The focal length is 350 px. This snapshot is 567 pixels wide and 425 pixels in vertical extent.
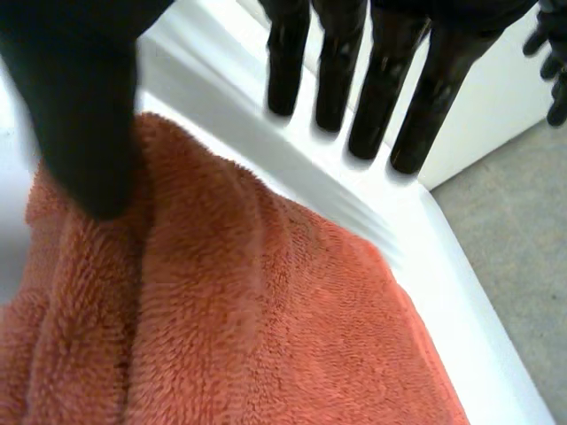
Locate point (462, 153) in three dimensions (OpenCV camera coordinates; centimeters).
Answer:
(43.4, -13.4, 82.9)

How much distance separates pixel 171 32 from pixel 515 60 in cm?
67.4

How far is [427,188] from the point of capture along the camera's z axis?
2.941 feet

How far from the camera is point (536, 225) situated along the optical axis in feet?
2.279

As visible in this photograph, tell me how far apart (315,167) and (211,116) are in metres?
0.141

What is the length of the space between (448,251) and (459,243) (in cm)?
16.8

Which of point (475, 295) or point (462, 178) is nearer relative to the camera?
point (475, 295)

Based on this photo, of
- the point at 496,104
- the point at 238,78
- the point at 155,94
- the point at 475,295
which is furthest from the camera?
the point at 496,104

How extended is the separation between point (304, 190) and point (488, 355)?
1.200 ft

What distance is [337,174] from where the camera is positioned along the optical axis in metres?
0.440

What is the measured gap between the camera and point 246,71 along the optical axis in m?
0.431

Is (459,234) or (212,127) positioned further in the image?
(459,234)

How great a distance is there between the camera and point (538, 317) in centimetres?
62.2

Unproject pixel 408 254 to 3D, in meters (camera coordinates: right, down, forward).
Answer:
(0.170, 0.060, 0.462)

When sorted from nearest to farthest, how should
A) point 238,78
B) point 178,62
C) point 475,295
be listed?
point 178,62 → point 238,78 → point 475,295

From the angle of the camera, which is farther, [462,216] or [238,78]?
[462,216]

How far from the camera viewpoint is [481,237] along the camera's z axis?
0.765m

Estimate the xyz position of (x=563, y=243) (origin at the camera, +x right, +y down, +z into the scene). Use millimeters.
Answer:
(530, 63, 646)

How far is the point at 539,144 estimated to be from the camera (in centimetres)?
76.6

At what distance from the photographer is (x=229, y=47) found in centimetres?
43.7

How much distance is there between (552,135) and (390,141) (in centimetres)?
34.9

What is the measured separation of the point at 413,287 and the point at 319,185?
16.5 cm

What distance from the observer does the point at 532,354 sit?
0.603m
